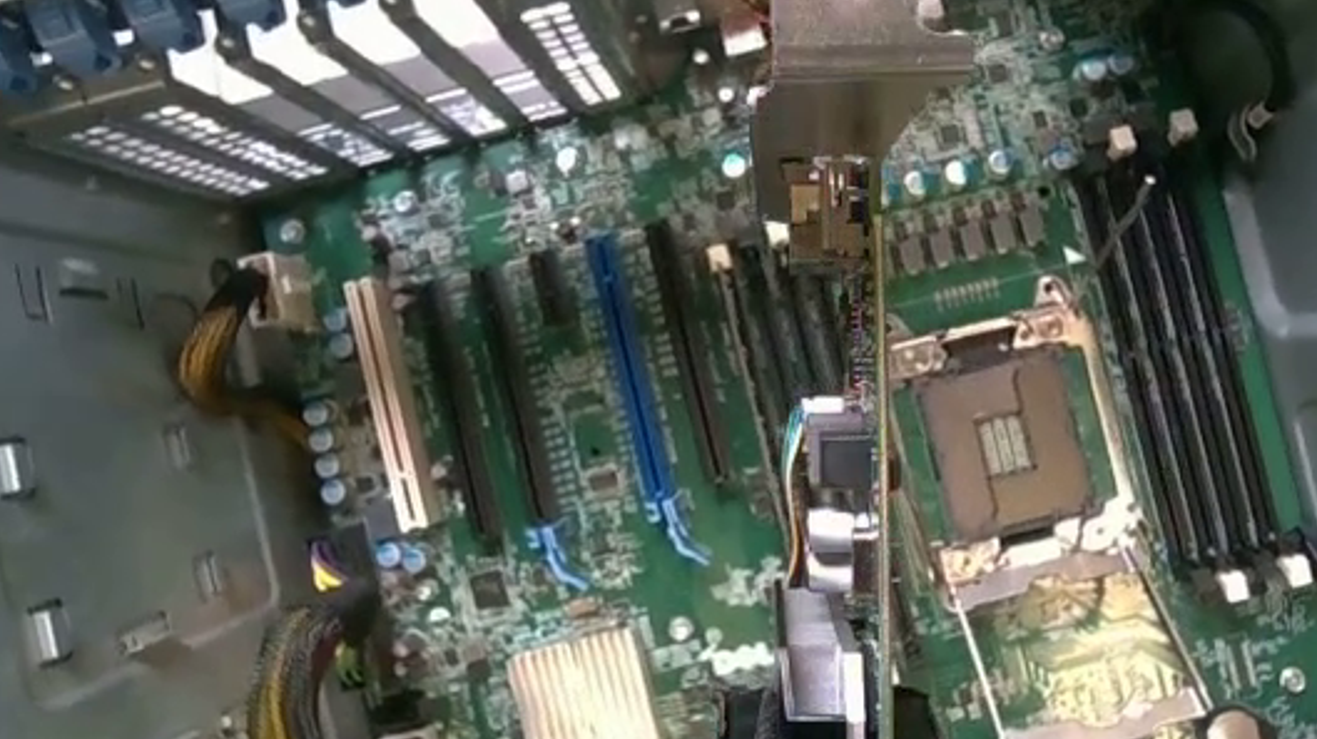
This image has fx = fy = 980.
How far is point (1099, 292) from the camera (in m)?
0.33
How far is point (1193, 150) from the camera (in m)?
0.32
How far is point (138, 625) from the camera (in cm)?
24.8
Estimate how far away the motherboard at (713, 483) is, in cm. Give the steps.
Real size ≈ 31.1 cm
Endpoints: (366, 567), (1255, 353)
Apparent size = sqrt((1255 - 366)^2 + (567 - 353)^2) = 914 px
Distance from the camera = focal length * real size / apparent size = 980 * 31.1 / 914 = 33.3 cm
